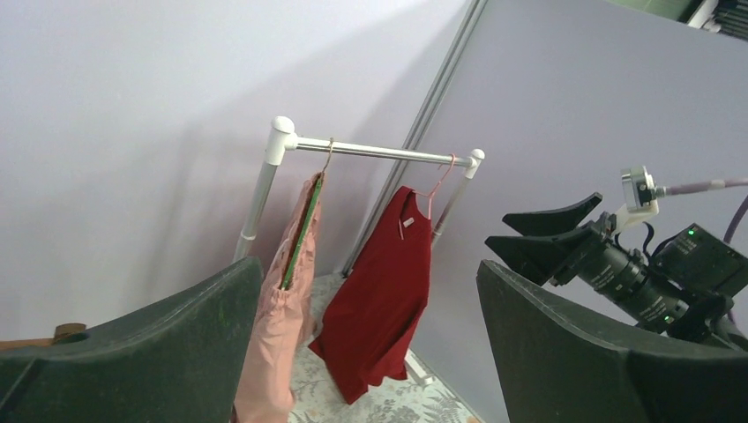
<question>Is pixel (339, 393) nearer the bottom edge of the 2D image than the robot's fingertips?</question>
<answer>yes</answer>
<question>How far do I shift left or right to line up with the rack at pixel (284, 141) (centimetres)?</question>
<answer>left 12.0 centimeters</answer>
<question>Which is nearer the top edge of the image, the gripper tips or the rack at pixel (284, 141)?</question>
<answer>the rack at pixel (284, 141)</answer>
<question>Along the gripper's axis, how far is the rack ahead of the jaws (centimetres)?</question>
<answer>about 31.9 centimeters</answer>
